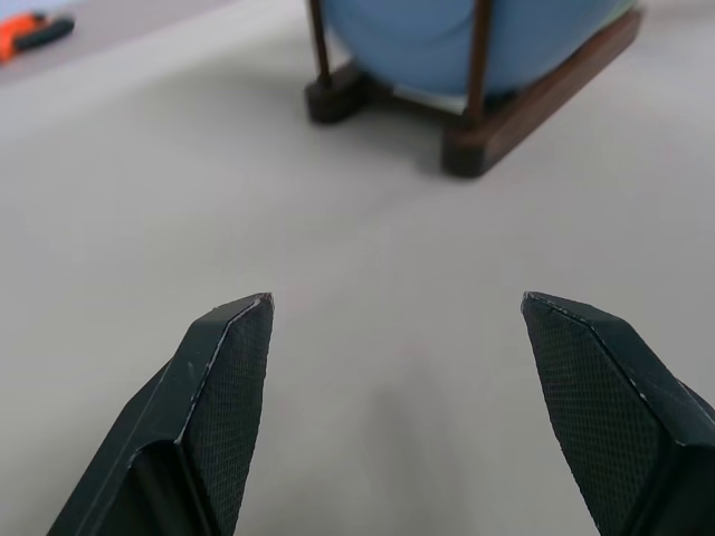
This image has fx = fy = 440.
Of pixel (652, 401) and pixel (480, 130), the one nearer the lens is pixel (652, 401).
The estimated depth of pixel (178, 484) from the camera is 6.0 cm.
Pixel (158, 413) appears at a camera distance of 6.1 cm.
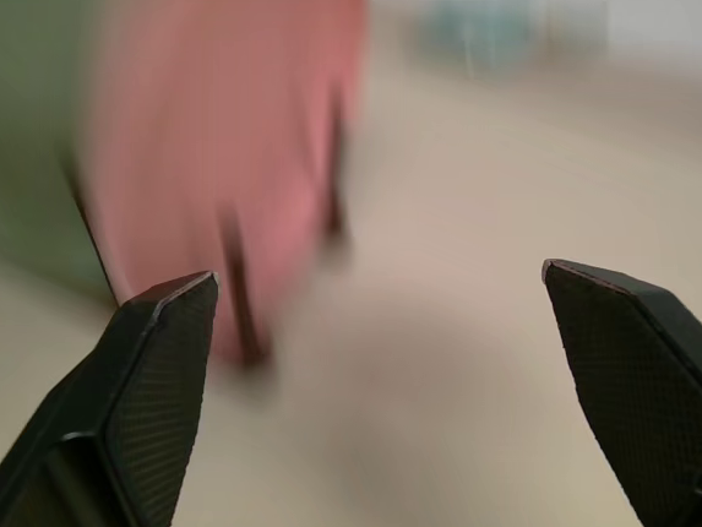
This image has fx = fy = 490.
Of pixel (200, 338) and pixel (101, 493), the one nearer the lens is pixel (101, 493).
The estimated depth of pixel (681, 400) from the camera is 6.4 cm.
Pixel (678, 420) appears at a camera distance of 6.5 cm.
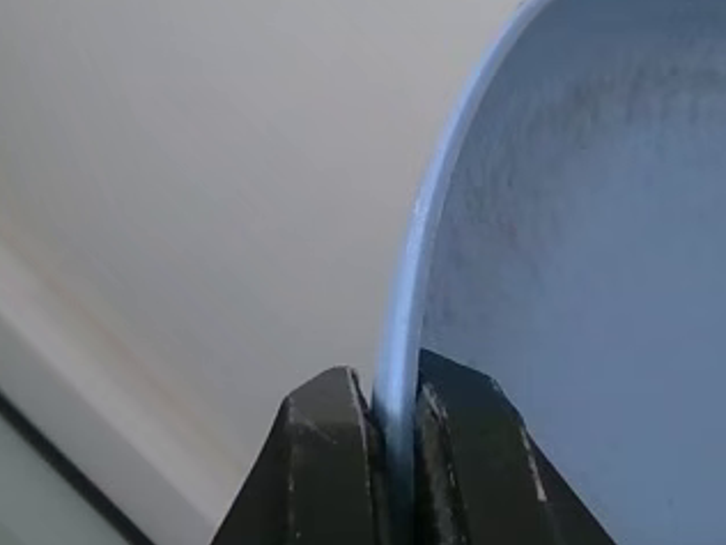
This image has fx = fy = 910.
Of pixel (658, 318) and pixel (318, 493), the one nearer the lens is pixel (318, 493).
The estimated depth of pixel (665, 212) from the camera is 14.9 cm.
Pixel (692, 65) appears at a camera distance of 15.7 cm.
